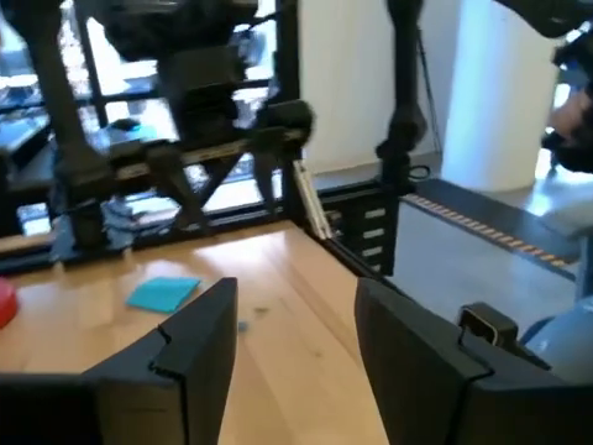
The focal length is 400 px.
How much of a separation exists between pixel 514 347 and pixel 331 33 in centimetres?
317.5

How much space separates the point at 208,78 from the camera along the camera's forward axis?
31.9 cm

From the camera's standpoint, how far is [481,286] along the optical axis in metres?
1.93

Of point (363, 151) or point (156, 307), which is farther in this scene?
point (363, 151)

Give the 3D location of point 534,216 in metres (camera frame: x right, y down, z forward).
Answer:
(1.476, -0.034, 2.620)

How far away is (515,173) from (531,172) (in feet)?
0.47

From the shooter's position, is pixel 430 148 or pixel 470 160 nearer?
pixel 470 160

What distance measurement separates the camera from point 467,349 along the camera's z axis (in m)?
0.07

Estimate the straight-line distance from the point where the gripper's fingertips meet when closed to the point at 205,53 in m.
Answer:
0.28

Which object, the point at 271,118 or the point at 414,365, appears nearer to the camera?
the point at 414,365

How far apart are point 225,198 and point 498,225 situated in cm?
220.5

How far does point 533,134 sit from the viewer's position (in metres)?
2.88

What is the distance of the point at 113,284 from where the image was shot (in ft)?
1.83

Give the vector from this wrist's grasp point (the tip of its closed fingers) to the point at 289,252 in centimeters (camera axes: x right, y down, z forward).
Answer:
(-1.3, 2.9, 53.6)

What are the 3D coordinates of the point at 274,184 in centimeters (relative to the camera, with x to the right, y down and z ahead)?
(-2.1, -3.5, 37.0)

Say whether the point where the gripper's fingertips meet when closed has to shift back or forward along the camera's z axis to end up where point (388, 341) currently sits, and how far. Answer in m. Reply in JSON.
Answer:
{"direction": "back", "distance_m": 0.024}

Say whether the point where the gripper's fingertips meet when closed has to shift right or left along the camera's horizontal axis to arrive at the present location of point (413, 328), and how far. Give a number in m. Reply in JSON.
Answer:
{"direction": "right", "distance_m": 0.021}

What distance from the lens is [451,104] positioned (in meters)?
3.06

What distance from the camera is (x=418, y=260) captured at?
85.80 inches

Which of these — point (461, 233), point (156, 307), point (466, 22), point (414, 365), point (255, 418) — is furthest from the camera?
point (466, 22)

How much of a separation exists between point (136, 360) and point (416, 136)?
2.610 feet

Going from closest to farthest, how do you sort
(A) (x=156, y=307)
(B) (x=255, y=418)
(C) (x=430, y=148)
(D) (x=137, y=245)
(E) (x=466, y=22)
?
(B) (x=255, y=418) → (A) (x=156, y=307) → (D) (x=137, y=245) → (E) (x=466, y=22) → (C) (x=430, y=148)

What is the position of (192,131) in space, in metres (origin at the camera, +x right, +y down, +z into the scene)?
(-0.093, -0.081, 0.351)

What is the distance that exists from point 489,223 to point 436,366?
2768 millimetres

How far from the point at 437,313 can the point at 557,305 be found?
507mm

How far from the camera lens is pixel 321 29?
3.09m

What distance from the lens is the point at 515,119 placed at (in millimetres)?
2808
